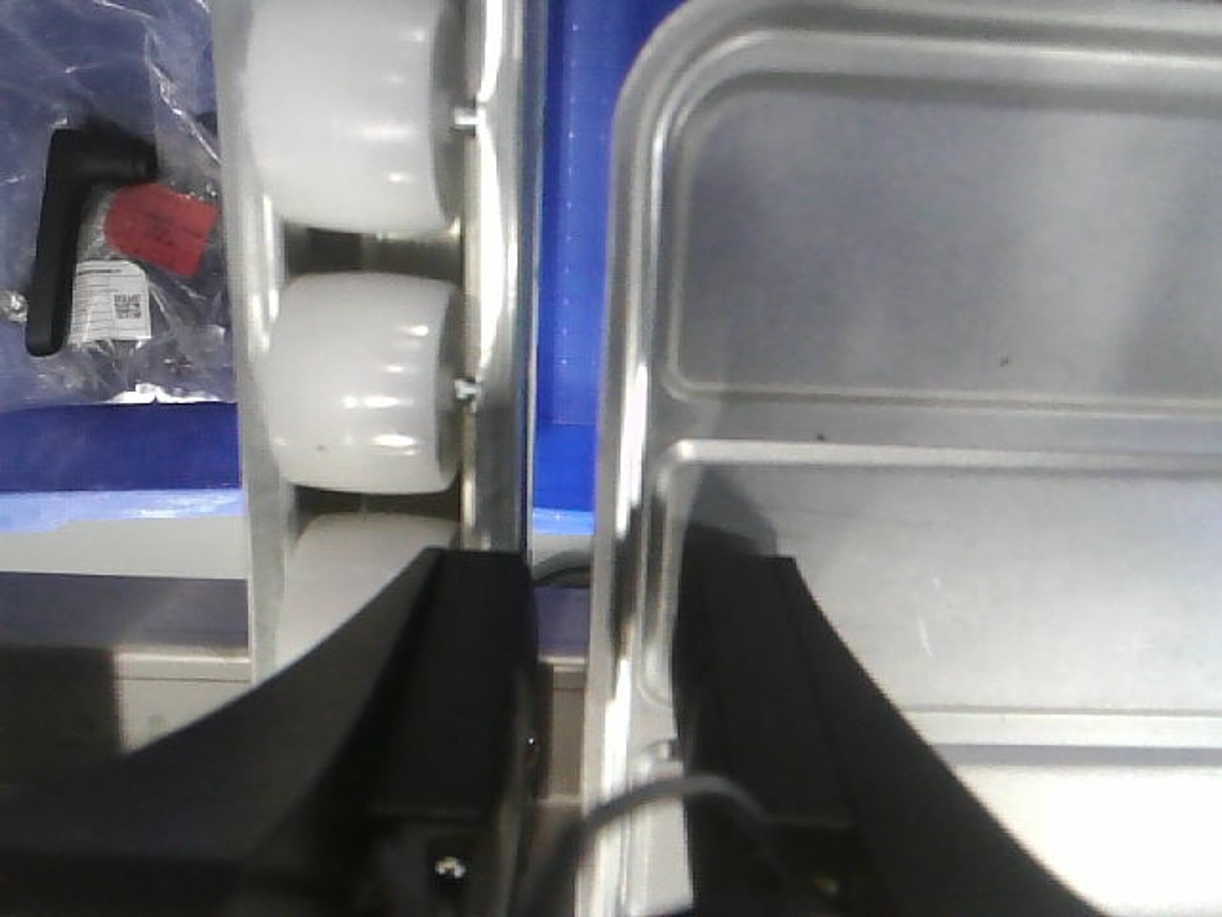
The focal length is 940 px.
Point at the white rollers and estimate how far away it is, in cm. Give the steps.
Location: (361, 384)
Endpoints: (365, 274), (365, 493)
Size in the image = 493 - 274 = 219 px
Real size ~ 3.0 cm
Depth = focal length * real size / size in the image = 940 * 3.0 / 219 = 12.9 cm
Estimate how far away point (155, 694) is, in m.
0.177
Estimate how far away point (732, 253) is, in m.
0.111
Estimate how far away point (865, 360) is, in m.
0.115
